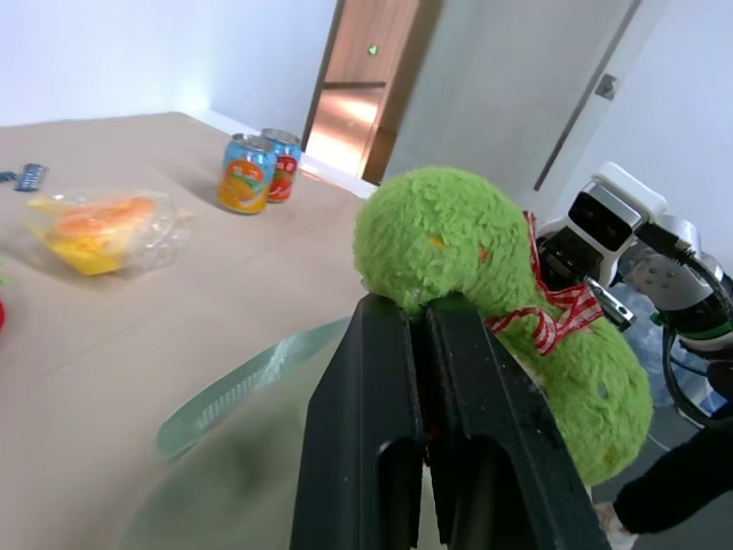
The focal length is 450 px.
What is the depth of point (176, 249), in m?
0.447
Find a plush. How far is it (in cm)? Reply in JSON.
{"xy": [458, 242], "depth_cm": 8.8}
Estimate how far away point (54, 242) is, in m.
0.356
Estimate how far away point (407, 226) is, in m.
0.088
